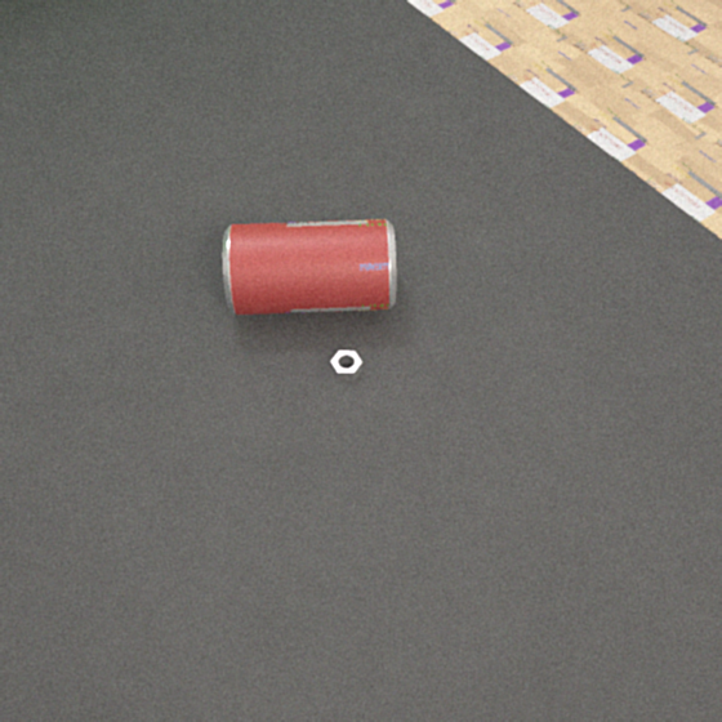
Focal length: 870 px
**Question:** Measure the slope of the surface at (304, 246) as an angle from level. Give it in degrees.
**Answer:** 16 degrees.

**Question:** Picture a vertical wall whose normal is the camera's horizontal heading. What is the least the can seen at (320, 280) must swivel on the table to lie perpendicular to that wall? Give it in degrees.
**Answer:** 88 degrees.

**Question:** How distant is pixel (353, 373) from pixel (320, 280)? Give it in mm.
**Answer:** 70 millimeters.

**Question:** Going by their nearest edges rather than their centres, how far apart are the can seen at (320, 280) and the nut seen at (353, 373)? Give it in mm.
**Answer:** 32 millimeters.

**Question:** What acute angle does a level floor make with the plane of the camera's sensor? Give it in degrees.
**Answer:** 36 degrees.

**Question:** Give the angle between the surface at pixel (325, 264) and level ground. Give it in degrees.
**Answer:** 40 degrees.

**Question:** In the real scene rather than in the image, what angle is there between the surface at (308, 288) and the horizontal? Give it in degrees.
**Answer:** 69 degrees.

